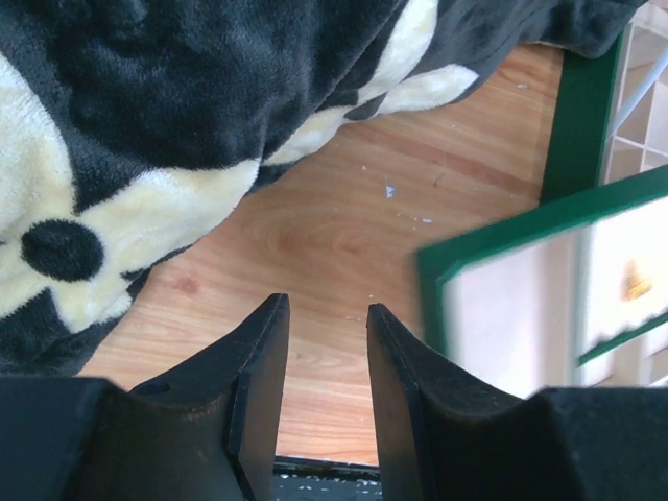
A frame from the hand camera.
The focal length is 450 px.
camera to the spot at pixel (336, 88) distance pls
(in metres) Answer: 0.219 metres
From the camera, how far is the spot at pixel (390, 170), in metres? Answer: 0.367 metres
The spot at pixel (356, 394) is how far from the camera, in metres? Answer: 0.368 metres
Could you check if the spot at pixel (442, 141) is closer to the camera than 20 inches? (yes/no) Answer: Yes
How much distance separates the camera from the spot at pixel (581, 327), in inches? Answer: 7.7 inches
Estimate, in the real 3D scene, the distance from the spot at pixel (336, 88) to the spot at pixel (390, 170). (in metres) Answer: 0.155 metres
